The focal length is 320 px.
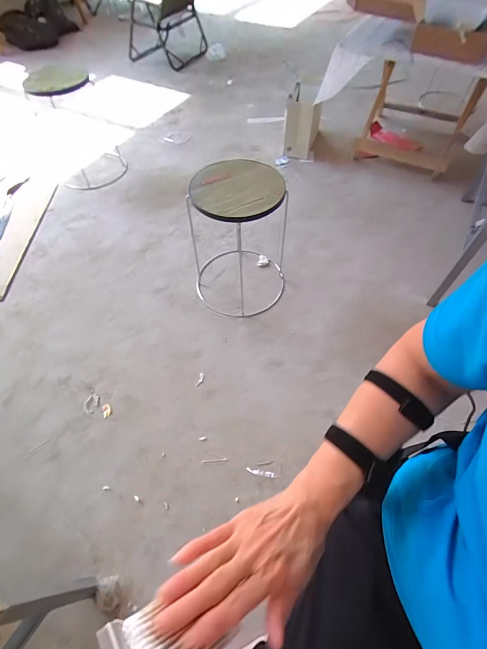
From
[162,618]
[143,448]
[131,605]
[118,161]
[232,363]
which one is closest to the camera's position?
[162,618]

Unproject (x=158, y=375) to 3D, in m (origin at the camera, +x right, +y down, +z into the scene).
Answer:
(-0.276, 0.167, 1.046)

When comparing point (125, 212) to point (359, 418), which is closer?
point (359, 418)

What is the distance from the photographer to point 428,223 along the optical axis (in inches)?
53.05

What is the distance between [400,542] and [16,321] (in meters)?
1.32

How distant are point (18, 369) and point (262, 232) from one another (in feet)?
3.30

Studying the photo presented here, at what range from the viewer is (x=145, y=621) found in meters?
0.24

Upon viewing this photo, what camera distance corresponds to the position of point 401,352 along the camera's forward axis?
33.7cm

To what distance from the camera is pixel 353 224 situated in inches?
55.19

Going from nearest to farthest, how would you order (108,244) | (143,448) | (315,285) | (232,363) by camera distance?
(143,448), (232,363), (315,285), (108,244)

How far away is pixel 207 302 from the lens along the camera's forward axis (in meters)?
1.17

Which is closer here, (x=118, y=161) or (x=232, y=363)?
(x=232, y=363)

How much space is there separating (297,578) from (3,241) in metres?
1.67

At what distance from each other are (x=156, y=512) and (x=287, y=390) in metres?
0.49

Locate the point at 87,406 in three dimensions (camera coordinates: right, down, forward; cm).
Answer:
(-48.0, 25.3, 99.6)

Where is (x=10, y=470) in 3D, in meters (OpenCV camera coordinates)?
(-0.630, 0.395, 0.872)

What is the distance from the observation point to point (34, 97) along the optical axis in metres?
1.45

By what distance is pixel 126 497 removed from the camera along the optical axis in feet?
2.81

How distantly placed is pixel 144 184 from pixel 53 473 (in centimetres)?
124.8

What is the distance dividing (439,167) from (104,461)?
5.702 ft

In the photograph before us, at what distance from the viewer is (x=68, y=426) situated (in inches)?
37.82

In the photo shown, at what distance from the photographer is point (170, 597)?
255mm

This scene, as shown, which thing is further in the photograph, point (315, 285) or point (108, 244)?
point (108, 244)
